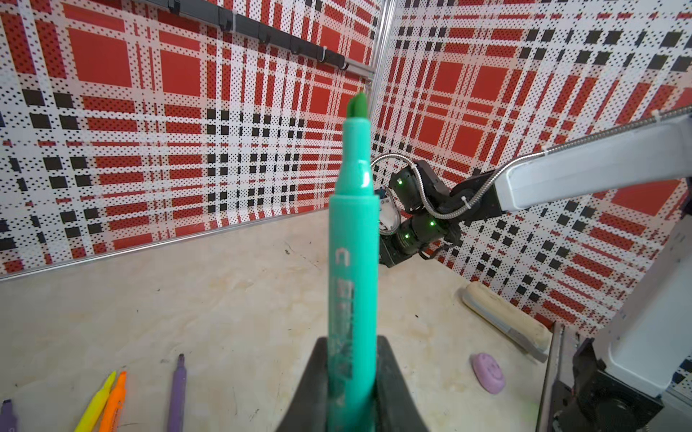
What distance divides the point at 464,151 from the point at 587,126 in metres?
0.254

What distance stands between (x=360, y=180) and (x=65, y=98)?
0.598 m

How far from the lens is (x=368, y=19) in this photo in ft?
2.424

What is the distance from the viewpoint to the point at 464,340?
1.627 ft

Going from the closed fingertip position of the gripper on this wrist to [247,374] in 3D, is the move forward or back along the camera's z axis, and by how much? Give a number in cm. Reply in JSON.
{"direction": "forward", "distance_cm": 25.6}

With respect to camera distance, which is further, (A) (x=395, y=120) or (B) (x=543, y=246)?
(A) (x=395, y=120)

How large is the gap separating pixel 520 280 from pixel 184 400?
0.755m

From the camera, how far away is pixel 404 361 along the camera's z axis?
425 mm

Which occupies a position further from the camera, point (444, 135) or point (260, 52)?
point (444, 135)

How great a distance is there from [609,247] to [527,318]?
23.3 cm

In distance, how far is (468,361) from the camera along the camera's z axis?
17.87 inches

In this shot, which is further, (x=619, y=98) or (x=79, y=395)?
(x=619, y=98)

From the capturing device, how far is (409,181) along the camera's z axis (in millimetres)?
403

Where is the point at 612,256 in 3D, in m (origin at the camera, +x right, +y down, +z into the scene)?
(0.574, 0.088, 0.529)

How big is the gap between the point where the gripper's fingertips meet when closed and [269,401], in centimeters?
32.0

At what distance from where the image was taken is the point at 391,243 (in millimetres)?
456

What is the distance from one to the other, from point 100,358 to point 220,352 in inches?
5.85

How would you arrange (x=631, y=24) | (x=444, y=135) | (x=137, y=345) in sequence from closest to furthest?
(x=137, y=345) → (x=631, y=24) → (x=444, y=135)

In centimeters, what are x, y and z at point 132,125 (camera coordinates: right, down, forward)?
(-42.0, -16.0, 46.9)

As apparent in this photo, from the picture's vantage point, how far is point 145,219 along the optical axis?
554mm

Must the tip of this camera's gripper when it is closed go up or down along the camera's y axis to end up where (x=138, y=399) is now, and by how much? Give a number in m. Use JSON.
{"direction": "down", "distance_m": 0.165}

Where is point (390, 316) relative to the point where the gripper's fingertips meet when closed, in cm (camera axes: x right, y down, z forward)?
(8.6, 15.2, 41.2)

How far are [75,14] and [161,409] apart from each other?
1.780 feet

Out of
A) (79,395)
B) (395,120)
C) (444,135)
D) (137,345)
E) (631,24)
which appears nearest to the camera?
(79,395)

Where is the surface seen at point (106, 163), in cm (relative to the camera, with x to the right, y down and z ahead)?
(-46.8, -8.9, 46.6)

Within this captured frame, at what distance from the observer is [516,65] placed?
586mm

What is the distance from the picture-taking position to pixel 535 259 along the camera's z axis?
24.60 inches
